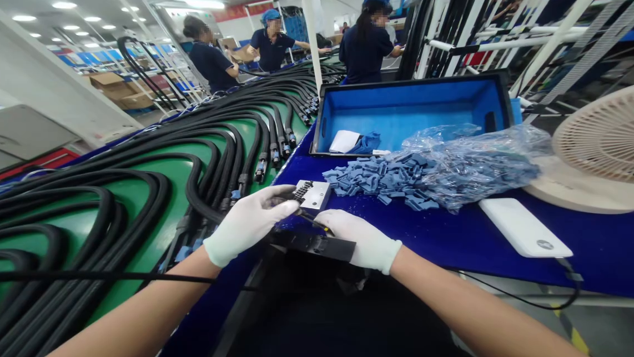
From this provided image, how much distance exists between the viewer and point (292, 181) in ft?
1.963

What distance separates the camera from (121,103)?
701.8cm

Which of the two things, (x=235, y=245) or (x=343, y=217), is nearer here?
(x=235, y=245)

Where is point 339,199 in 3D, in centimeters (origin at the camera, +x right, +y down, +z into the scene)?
(6.1, 7.8, 47.4)

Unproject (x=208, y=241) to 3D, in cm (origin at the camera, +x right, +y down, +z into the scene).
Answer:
(-14.5, 11.3, 23.6)

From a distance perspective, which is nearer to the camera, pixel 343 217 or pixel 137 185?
pixel 343 217

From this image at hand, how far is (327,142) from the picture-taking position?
78.5 cm

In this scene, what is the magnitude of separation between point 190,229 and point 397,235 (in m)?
0.521

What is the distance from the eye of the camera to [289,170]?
24.79 inches

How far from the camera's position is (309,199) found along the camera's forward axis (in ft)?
1.408

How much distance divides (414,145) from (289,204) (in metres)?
0.665

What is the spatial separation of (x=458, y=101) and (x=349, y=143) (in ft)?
1.628

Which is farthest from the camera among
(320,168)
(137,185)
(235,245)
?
(137,185)

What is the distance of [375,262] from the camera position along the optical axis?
24.7cm

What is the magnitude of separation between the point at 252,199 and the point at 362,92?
754mm

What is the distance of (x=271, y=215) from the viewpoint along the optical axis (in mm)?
265

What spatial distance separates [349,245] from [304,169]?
16.89 inches

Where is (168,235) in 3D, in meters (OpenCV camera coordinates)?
(-0.465, 0.235, 0.555)

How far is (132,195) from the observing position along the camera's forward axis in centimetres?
80.0

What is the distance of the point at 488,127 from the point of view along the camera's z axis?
0.619 m

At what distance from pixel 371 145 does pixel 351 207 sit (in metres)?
0.439

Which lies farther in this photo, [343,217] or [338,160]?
[338,160]

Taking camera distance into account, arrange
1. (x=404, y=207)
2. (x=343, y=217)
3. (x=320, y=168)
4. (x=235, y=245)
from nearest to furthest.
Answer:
(x=235, y=245) → (x=343, y=217) → (x=404, y=207) → (x=320, y=168)
